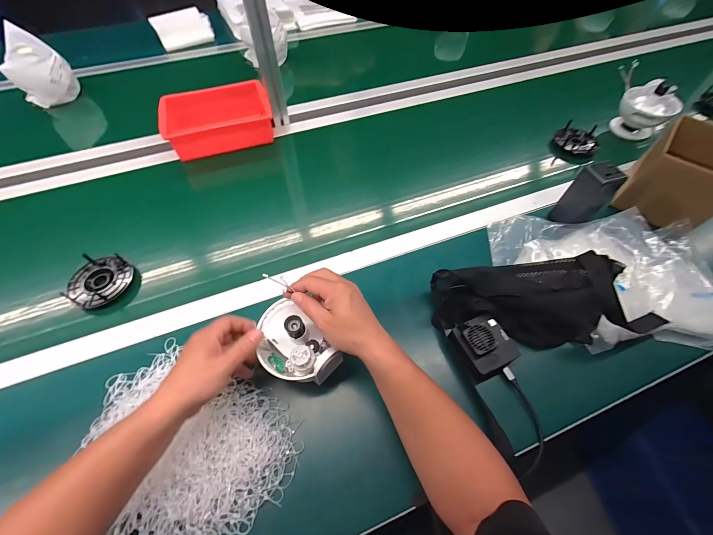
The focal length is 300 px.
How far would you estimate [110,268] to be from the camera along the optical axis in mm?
551

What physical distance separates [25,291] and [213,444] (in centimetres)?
118.8

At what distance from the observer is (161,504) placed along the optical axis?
0.362m

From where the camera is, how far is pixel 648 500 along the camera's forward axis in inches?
30.93

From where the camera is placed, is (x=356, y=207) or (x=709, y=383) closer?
(x=709, y=383)

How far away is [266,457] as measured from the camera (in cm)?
39.1

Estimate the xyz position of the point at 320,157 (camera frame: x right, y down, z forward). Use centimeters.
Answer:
(-11.2, -34.6, 95.6)

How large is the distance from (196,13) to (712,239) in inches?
61.90

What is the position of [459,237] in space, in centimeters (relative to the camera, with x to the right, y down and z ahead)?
(20.2, -5.9, 60.0)

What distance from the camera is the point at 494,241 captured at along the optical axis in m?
0.573

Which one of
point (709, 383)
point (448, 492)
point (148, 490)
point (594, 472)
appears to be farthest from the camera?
point (594, 472)

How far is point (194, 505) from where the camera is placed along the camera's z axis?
35.8 cm

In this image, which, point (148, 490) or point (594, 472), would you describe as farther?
point (594, 472)

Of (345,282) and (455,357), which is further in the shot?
(455,357)

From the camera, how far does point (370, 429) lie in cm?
43.4

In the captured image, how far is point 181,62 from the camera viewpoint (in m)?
1.016

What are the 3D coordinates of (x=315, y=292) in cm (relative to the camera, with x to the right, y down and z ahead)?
(-5.0, 3.1, 37.9)

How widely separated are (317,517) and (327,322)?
9.66 inches

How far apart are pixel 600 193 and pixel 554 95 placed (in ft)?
1.476

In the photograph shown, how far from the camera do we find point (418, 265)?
56.5cm

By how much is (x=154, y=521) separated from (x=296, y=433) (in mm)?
181

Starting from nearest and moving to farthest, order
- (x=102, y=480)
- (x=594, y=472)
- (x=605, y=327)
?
(x=102, y=480) < (x=605, y=327) < (x=594, y=472)

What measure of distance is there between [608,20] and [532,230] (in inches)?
50.23
